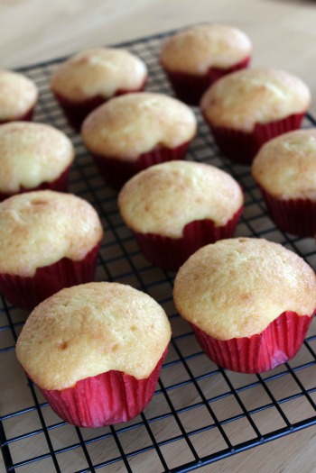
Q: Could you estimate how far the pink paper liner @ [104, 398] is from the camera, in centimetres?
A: 44.4 cm
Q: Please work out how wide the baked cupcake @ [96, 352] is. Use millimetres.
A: 69 mm
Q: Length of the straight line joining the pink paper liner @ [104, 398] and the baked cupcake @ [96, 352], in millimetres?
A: 25 mm
